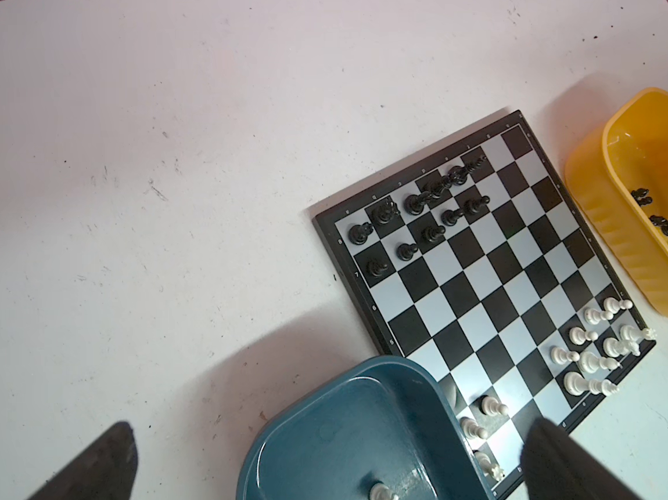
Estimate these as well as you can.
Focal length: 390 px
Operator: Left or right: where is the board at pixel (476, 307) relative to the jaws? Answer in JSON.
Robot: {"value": "right"}
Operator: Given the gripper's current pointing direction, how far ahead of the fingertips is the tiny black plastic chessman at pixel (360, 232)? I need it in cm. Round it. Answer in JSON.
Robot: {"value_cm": 24}
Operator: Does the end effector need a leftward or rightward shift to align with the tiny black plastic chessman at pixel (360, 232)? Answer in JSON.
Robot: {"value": "right"}
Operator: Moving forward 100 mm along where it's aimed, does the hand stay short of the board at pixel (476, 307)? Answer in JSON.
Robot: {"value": true}
